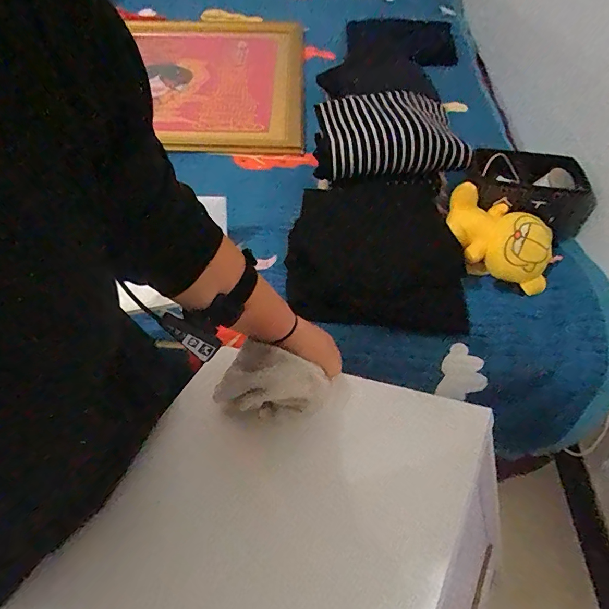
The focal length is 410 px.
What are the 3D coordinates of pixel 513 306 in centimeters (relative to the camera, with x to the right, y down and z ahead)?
(35.6, 0.4, 70.8)

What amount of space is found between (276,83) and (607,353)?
3.566ft

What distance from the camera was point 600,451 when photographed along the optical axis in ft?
2.867

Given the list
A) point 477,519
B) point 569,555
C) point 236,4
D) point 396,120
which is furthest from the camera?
point 236,4

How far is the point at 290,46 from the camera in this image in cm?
129.6

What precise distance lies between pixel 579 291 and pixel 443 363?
26.4 cm

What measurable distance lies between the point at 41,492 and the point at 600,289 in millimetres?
850

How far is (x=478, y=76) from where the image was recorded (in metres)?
1.159

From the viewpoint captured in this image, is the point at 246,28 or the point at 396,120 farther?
the point at 246,28

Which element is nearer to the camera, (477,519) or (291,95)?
(477,519)

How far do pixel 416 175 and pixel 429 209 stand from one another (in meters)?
0.071

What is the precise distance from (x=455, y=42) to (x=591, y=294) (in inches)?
37.36

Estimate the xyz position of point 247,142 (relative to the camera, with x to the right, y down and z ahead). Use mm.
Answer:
(-143, -405, 1037)

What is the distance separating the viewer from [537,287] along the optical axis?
2.293 ft

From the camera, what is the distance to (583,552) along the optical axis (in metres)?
0.877

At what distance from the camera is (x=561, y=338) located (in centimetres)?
67.7

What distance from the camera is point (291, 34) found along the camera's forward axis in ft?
4.290

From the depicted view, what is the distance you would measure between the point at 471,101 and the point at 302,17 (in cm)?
75.5

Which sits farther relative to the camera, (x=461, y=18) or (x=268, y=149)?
(x=461, y=18)

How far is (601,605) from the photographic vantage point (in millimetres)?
824

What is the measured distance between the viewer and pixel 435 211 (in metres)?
0.758

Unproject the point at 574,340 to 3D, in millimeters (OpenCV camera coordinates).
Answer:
(436, 58, 670)

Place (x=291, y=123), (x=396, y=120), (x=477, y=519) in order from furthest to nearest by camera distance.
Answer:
1. (x=291, y=123)
2. (x=396, y=120)
3. (x=477, y=519)
